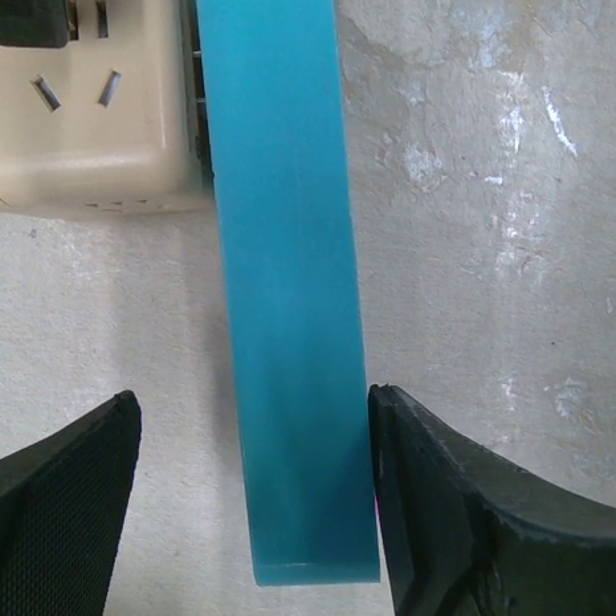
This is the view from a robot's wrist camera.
Relative to the blue block @ (265, 19), the white plug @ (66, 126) is on the left in the image.
In image terms, the vertical direction the white plug must move to reach the blue block @ (265, 19) is up.
